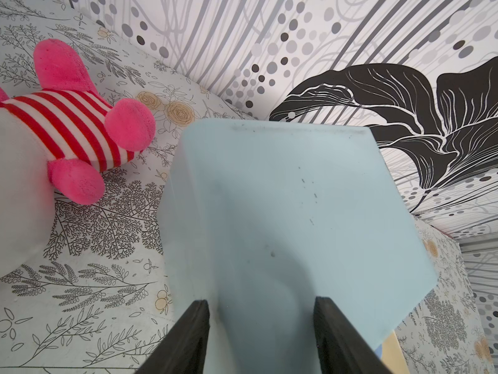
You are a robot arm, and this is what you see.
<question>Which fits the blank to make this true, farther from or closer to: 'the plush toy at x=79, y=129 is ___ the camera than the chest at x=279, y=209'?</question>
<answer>farther from</answer>
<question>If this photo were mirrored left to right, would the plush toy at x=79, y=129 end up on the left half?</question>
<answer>no</answer>
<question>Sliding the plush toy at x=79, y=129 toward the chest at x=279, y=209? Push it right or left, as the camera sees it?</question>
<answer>right</answer>
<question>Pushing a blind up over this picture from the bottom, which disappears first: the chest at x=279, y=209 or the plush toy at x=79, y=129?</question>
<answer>the chest</answer>
